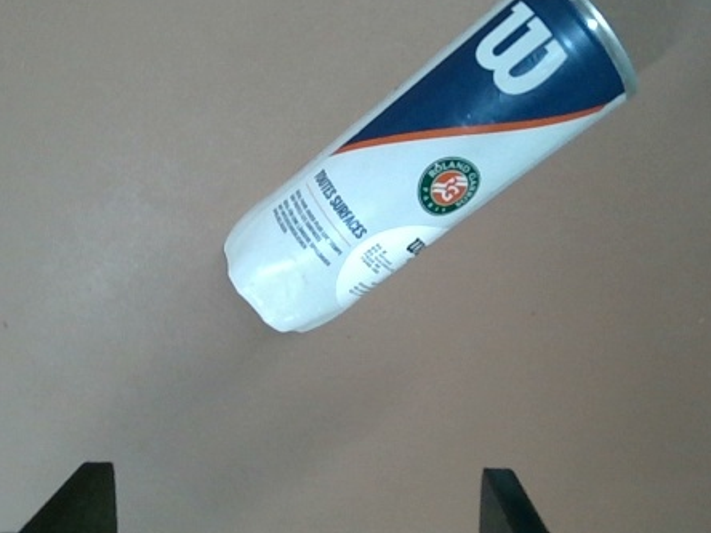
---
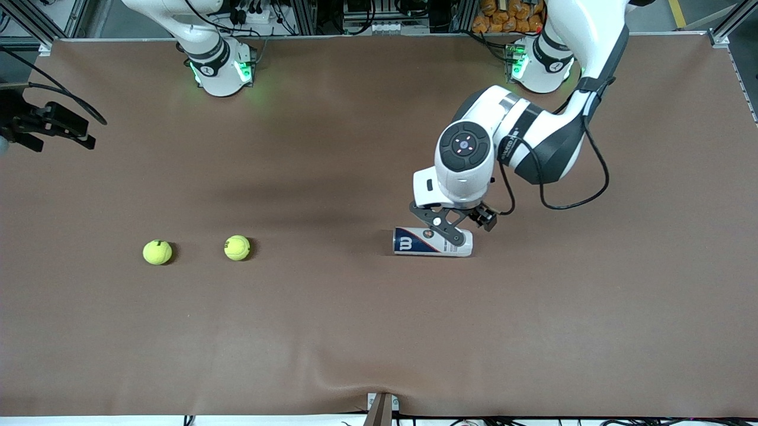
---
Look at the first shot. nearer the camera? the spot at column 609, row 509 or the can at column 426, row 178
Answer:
The can at column 426, row 178.
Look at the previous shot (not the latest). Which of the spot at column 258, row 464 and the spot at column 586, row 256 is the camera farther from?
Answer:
The spot at column 258, row 464.
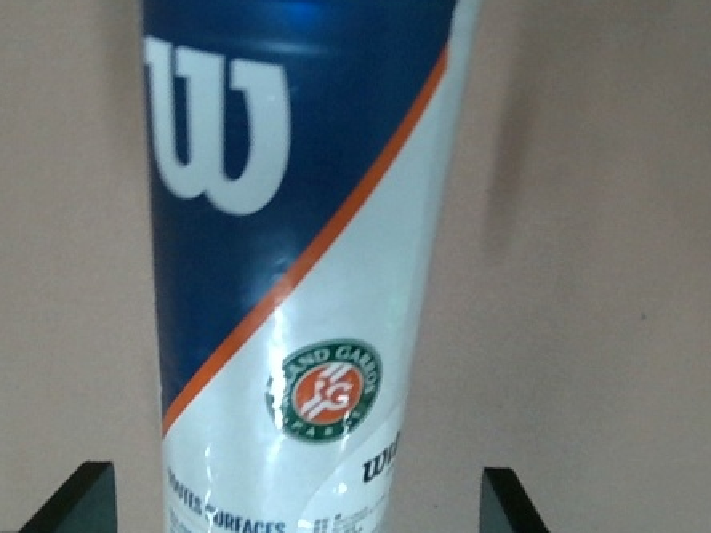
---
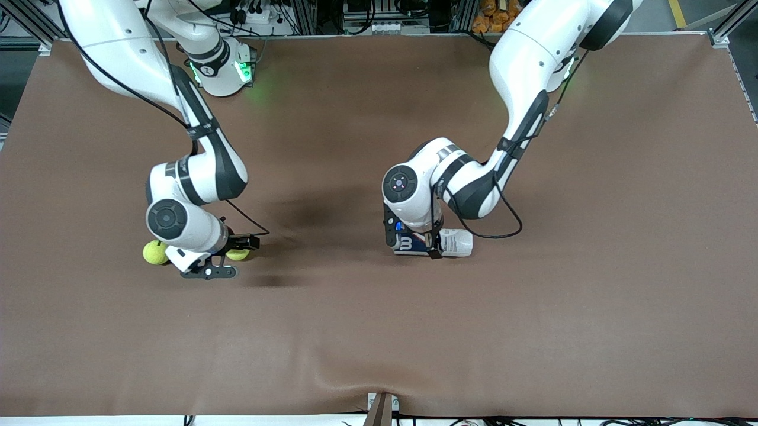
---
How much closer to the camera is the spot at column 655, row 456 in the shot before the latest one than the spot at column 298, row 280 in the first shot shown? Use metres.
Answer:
0.061 meters.
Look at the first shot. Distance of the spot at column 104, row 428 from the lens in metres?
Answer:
0.427 meters.
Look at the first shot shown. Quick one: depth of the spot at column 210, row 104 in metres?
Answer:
0.350 meters.
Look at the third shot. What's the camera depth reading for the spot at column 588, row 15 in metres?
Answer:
0.172 meters.
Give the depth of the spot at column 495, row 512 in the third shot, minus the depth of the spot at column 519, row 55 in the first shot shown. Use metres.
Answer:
-0.133 meters.
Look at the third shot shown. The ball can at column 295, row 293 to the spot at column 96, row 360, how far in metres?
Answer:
0.128 meters.
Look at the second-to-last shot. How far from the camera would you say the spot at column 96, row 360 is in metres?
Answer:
0.223 meters.
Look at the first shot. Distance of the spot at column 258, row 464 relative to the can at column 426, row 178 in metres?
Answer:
0.249 meters.
